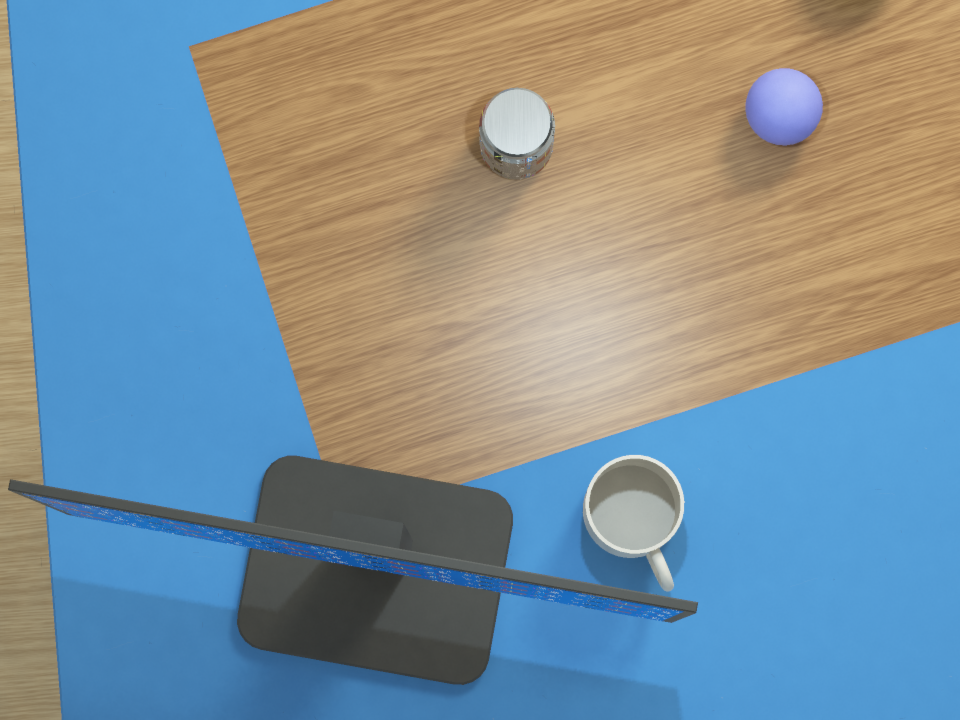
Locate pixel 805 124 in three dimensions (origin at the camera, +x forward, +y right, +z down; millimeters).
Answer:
(2622, 280, -202)

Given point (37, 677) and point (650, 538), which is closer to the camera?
point (650, 538)

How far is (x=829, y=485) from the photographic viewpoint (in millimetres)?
2644

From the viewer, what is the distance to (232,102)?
268.3 cm

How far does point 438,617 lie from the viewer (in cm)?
262.3

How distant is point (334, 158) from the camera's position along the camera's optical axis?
8.782 ft

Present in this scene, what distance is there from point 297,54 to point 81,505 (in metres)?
0.599

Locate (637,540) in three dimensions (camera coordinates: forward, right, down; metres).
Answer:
(2.636, 0.136, 0.156)

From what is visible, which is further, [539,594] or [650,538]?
[650,538]

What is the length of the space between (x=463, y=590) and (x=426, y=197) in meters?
0.346

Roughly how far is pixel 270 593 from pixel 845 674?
1.640ft

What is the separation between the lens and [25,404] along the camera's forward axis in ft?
10.991

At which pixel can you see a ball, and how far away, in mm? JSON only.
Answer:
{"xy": [784, 106], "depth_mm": 2613}

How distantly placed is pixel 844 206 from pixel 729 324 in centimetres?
14.5

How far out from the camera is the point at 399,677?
8.622ft

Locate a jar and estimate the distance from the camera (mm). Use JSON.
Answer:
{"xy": [516, 133], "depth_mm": 2571}

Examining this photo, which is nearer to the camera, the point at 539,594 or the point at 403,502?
the point at 539,594

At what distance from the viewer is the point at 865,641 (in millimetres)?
2629

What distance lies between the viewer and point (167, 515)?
2.206 m
